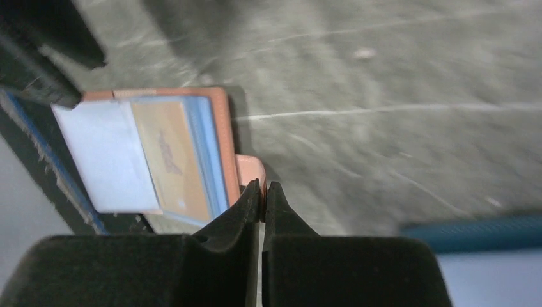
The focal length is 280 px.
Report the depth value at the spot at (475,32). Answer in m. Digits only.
0.115

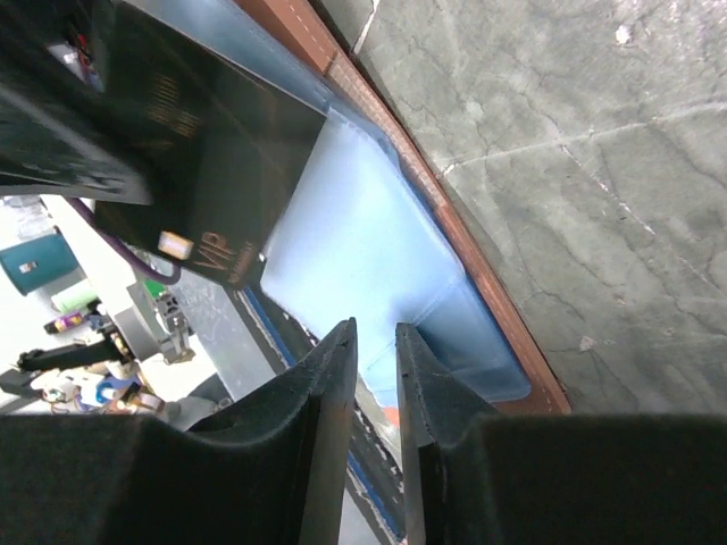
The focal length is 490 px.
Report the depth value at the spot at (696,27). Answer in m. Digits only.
0.058

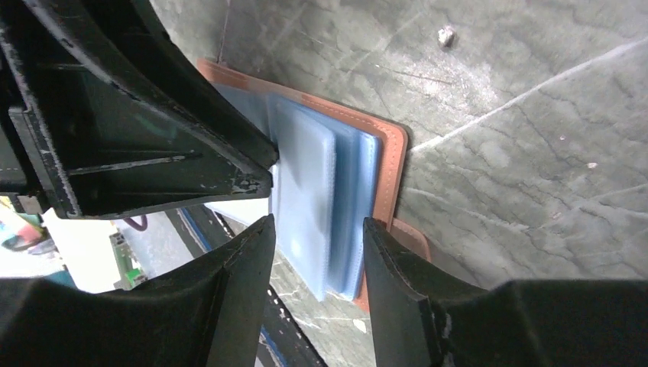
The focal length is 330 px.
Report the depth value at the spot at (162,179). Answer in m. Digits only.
0.147

